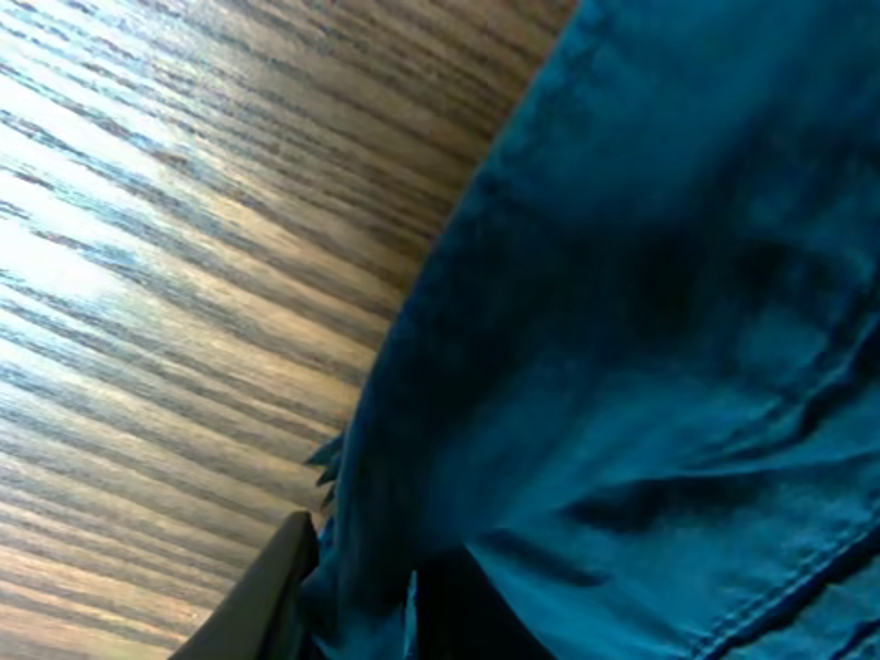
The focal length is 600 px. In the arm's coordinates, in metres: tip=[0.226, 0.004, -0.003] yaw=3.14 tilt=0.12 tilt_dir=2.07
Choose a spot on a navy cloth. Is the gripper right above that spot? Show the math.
Navy cloth: pixel (653, 422)
Where the gripper would land: (364, 522)
Gap right in the picture ≈ 0.047 m
Gap up in the picture ≈ 0.017 m
Picture right, in the arm's axes = (cos(yaw), sin(yaw)) = (cos(3.14), sin(3.14)) = (-1.000, 0.002)
Picture up, in the arm's axes = (-sin(yaw), cos(yaw)) = (-0.002, -1.000)
Move = gap right × picture right + gap up × picture up = 0.047 × (-1.000, 0.002) + 0.017 × (-0.002, -1.000) = (-0.047, -0.017) m
Target = tip + move = (0.226, 0.004) + (-0.047, -0.017) = (0.179, -0.013) m
Distance to move = √((-0.047)² + (-0.017)²) = 0.050 m
Lined up (within 0.02 m)? 0.050 ≥ 0.02, so no
